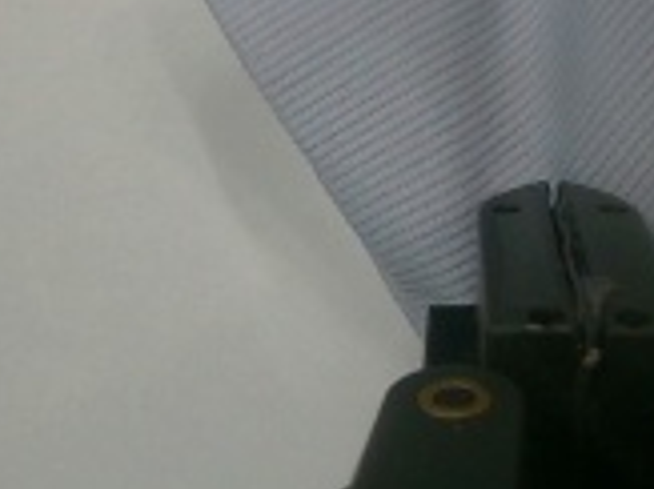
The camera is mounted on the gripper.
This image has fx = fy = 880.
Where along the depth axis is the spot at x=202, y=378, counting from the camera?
Approximately 12.9 centimeters
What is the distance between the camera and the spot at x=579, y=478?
Approximately 7.8 centimeters
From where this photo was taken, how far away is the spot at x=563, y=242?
Approximately 9.2 centimeters
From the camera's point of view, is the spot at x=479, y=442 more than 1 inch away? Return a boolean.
True
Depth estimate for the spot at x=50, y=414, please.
Approximately 13.3 centimeters
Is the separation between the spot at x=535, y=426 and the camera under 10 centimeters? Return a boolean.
True
